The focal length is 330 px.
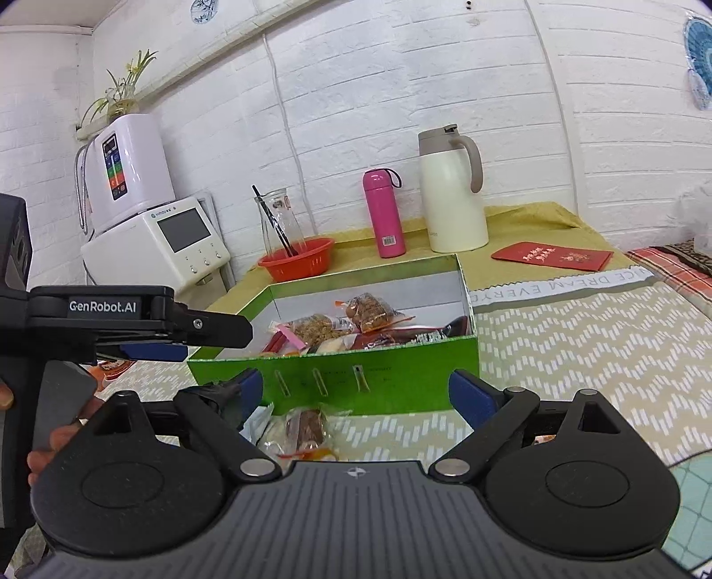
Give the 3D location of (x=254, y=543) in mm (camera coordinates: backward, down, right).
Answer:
(-37, 37, -15)

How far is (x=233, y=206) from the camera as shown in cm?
86.8

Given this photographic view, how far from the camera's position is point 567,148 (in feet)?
1.994

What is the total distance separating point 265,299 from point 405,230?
0.416 metres

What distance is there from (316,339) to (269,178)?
0.589 meters

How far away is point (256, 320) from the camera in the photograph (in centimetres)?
43.5

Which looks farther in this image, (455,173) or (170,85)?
(170,85)

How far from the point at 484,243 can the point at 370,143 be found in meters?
0.348

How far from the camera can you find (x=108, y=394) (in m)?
0.401

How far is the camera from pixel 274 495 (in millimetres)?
48

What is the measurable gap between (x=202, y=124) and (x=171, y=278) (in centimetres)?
44.9

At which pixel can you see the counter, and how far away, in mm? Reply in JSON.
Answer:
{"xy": [579, 356], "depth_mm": 256}

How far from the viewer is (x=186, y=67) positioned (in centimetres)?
69.3

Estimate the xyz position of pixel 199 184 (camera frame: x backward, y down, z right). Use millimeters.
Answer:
(-864, -309, -465)

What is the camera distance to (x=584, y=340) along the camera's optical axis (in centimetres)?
27.5

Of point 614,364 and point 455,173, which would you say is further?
point 455,173

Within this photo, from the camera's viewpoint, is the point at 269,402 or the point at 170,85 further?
the point at 170,85

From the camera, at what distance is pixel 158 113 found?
802 millimetres
